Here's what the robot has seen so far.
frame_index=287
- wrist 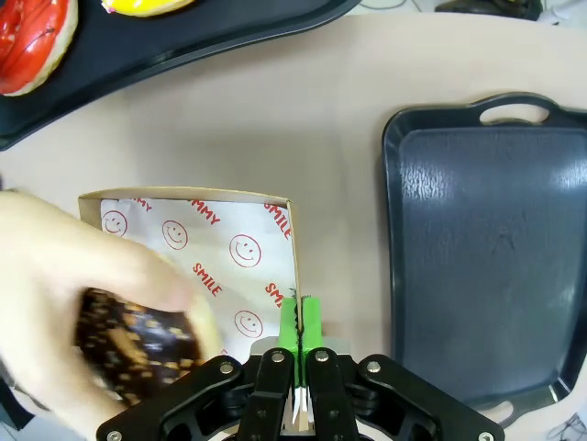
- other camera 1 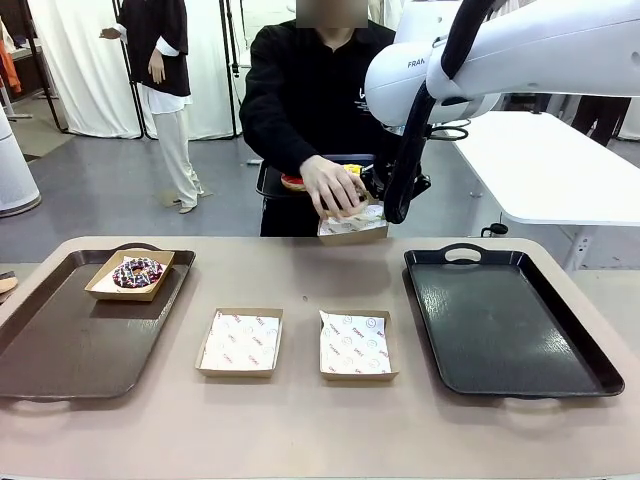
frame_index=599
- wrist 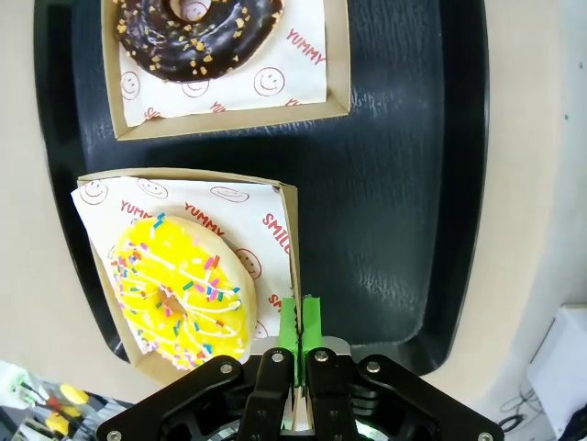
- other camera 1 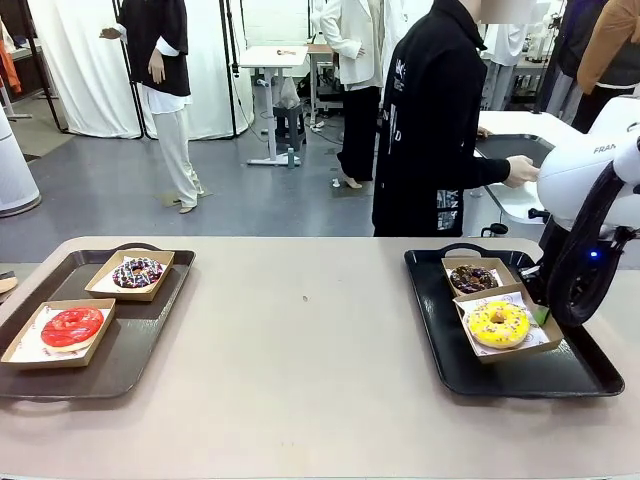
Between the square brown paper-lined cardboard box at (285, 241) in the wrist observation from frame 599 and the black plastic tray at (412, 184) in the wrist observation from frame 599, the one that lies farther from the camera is the black plastic tray.
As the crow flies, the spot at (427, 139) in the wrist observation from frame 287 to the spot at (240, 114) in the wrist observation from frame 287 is 181 millimeters.
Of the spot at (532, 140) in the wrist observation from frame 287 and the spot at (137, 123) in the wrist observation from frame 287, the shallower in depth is the spot at (532, 140) in the wrist observation from frame 287.
